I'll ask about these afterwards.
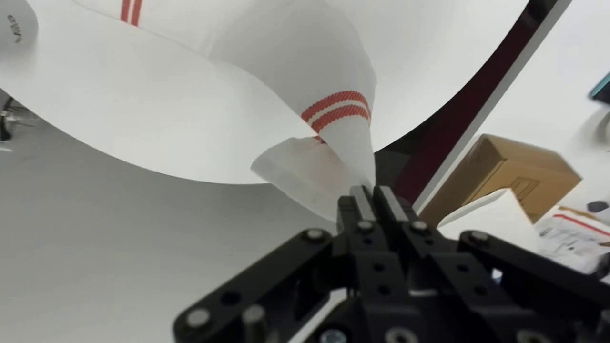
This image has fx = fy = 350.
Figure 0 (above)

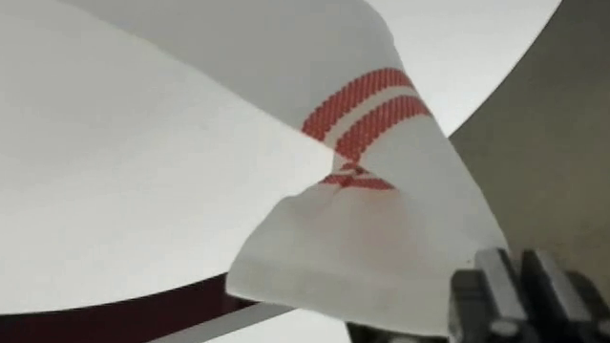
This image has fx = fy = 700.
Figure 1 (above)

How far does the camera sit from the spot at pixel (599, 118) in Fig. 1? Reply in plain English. From where the picture was taken, the spot at pixel (599, 118) in Fig. 1 is about 1.371 m away.
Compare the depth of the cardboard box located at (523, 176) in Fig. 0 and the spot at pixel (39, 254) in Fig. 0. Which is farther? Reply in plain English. Between the cardboard box located at (523, 176) in Fig. 0 and the spot at pixel (39, 254) in Fig. 0, the object deeper in the scene is the spot at pixel (39, 254) in Fig. 0.
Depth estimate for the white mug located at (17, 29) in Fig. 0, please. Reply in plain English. In camera coordinates, the white mug located at (17, 29) in Fig. 0 has a depth of 0.495 m.
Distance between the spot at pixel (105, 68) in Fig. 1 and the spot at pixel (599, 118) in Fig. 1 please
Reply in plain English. Measured point to point, the spot at pixel (105, 68) in Fig. 1 and the spot at pixel (599, 118) in Fig. 1 are 1.137 m apart.
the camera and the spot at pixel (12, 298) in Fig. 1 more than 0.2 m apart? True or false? True
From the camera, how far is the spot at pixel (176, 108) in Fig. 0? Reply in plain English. The spot at pixel (176, 108) in Fig. 0 lies at roughly 0.621 m from the camera.
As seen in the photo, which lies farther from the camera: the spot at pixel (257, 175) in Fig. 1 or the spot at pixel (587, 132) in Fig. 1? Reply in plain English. Out of the spot at pixel (257, 175) in Fig. 1 and the spot at pixel (587, 132) in Fig. 1, the one further from the camera is the spot at pixel (587, 132) in Fig. 1.
